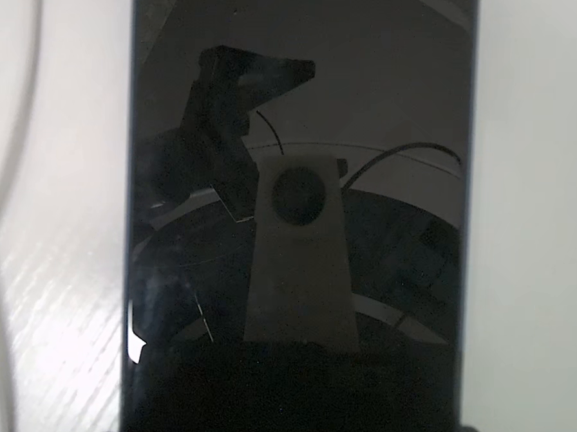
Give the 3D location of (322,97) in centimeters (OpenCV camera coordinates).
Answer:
(0.7, -2.3, 8.9)

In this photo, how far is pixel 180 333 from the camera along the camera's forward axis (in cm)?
8.7

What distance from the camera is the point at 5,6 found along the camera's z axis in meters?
0.103

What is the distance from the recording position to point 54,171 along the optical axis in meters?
0.103

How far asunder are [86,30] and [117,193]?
3.7cm

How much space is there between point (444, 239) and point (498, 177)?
0.083ft

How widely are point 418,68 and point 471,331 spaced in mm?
57

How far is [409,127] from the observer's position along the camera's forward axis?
8.9 cm

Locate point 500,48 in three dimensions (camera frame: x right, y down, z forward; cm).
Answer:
(5.0, -3.7, 10.2)

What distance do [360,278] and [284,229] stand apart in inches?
0.70

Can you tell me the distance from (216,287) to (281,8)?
55 millimetres

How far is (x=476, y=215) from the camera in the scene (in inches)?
4.00

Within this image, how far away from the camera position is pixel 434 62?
0.089 m

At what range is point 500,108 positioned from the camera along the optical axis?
102 mm

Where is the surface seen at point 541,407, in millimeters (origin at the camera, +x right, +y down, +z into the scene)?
(59, 41, 101)

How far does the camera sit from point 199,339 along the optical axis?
3.43 inches

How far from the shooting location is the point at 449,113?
0.292 feet
